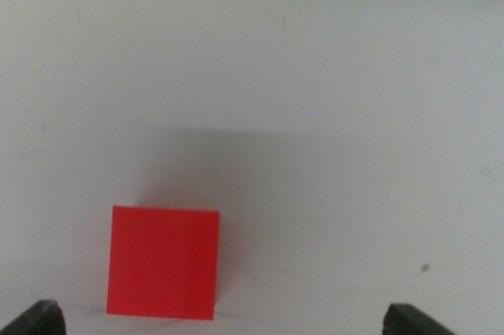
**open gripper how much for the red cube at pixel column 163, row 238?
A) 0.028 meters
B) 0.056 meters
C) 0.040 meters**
C)

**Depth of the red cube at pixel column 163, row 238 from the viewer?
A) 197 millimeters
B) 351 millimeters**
A)

